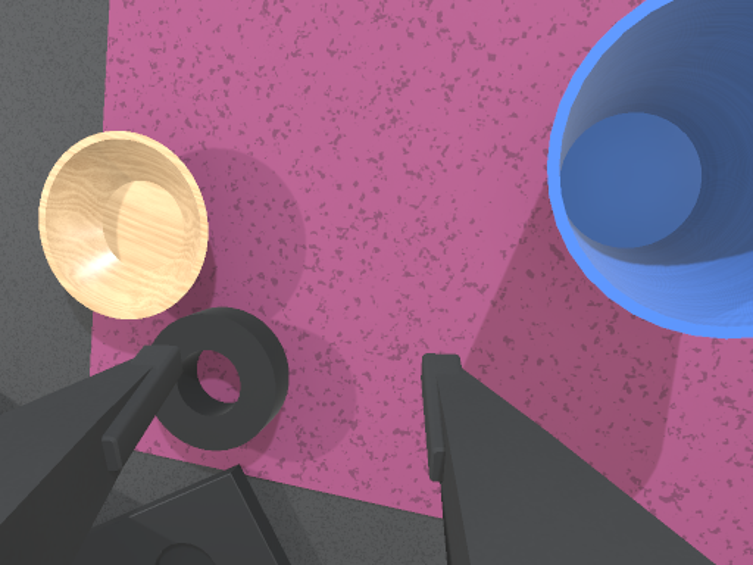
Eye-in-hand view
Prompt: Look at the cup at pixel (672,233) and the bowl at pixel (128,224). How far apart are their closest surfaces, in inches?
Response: 5.7

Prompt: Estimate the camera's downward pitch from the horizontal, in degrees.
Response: 77

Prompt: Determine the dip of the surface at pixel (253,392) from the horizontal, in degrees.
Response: 0

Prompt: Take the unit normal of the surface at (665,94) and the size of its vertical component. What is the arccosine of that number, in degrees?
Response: 83

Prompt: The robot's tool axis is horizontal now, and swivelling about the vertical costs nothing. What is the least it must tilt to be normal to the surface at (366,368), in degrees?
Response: 90

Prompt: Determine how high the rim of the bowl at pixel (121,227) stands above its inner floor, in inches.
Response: 0.7

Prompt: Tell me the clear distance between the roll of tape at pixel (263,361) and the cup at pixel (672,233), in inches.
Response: 5.4

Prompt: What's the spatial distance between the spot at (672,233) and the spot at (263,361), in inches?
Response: 7.2

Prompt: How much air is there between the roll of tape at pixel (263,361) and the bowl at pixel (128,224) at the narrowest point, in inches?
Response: 0.3

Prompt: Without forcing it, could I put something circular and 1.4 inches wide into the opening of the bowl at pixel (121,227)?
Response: yes

